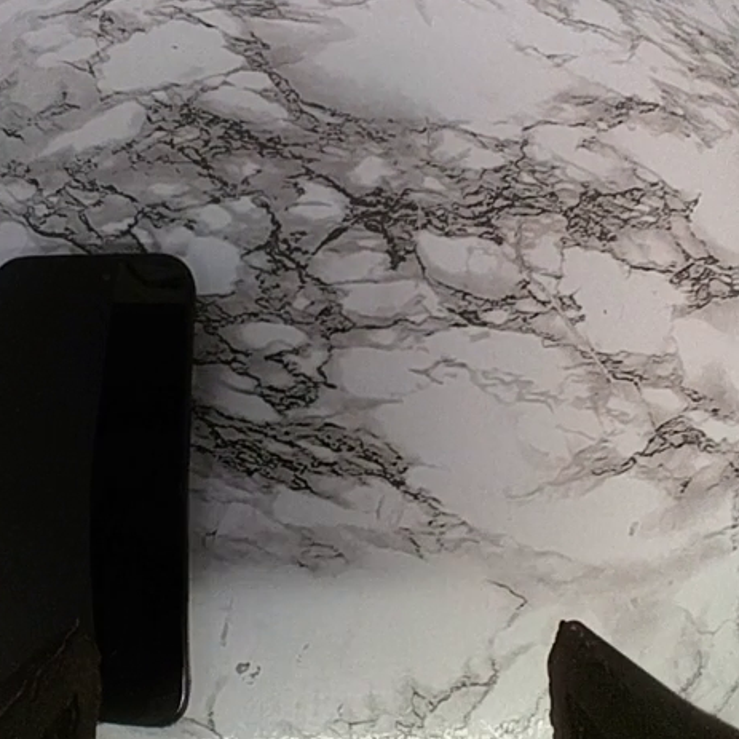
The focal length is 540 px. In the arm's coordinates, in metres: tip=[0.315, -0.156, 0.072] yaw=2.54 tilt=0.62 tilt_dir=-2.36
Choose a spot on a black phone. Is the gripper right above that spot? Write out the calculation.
Black phone: pixel (82, 382)
Spot straight below the gripper: (297, 596)
Gap right in the image ≈ -0.064 m
Gap up in the image ≈ 0.065 m
Image right, in the arm's axes = (cos(yaw), sin(yaw)) = (cos(2.54), sin(2.54)) = (-0.824, 0.566)
Image up, in the arm's axes = (-sin(yaw), cos(yaw)) = (-0.566, -0.824)
Move = gap right · image right + gap up · image up = -0.064 · (-0.824, 0.566) + 0.065 · (-0.566, -0.824) = (0.016, -0.090) m
New position = tip + move = (0.315, -0.156) + (0.016, -0.090) = (0.331, -0.246) m
Length of the move = √(0.016² + (-0.090)²) = 0.091 m
Lined up (within 0.02 m)? 0.091 ≥ 0.02, so no
